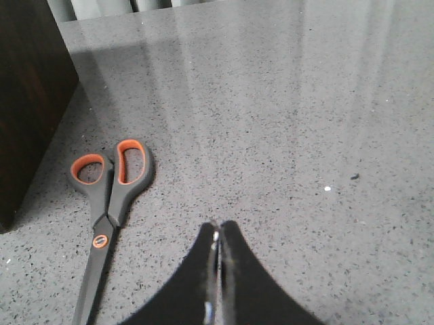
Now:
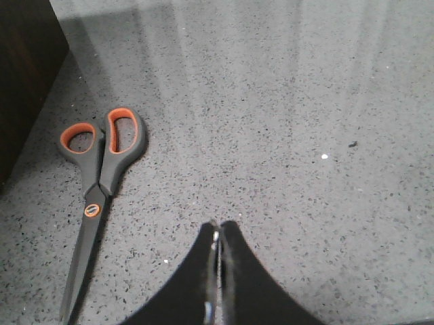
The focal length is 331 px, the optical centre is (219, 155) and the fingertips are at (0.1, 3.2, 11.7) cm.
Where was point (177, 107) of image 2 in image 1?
[183, 138]
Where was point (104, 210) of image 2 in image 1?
[112, 241]
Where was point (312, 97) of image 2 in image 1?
[314, 130]
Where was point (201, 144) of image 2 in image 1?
[207, 175]
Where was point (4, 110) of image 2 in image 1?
[18, 142]
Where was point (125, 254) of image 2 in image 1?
[131, 286]
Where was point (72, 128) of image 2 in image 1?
[82, 159]
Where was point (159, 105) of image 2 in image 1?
[166, 137]
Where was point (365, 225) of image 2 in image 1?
[368, 258]
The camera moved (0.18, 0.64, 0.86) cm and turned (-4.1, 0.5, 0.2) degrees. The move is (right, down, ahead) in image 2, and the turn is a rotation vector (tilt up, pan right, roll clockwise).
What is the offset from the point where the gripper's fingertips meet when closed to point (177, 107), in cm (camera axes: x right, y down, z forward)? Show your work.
Match in image 1: (183, 138)
Lens distortion: small
Corrected for the turn = (183, 138) rotated by (4.1, -0.5, -0.2) degrees = (180, 114)
Shift in y = 114 - 107 = 7 px, too small to triangulate
Estimated depth ≈ 33.4 cm
Right of the camera = (x - centre x) × depth / focal length = (177 - 219) × 33.4 / 331 = -4.2 cm
Down from the camera = (y - centre y) × depth / focal length = (107 - 155) × 33.4 / 331 = -4.8 cm
Offset = (right, down, depth) - fingertips = (-4.2, -4.8, 33.4) - (0.1, 3.2, 11.7) = (-4.3, -8.0, 21.7) cm
Between the fingers? no
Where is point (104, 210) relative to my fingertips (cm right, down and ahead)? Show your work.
Match in image 1: (112, 241)
Lens distortion: small
Corrected for the turn = (112, 241) rotated by (4.1, -0.5, -0.2) degrees = (111, 217)
Shift in x = 111 - 104 = 7 px, too small to triangulate
Estimated depth ≈ 24.7 cm
Right of the camera = (x - centre x) × depth / focal length = (104 - 219) × 24.7 / 331 = -8.6 cm
Down from the camera = (y - centre y) × depth / focal length = (210 - 155) × 24.7 / 331 = 4.1 cm
Offset = (right, down, depth) - fingertips = (-8.6, 4.1, 24.7) - (0.1, 3.2, 11.7) = (-8.7, 0.9, 13.0) cm
Between the fingers? no
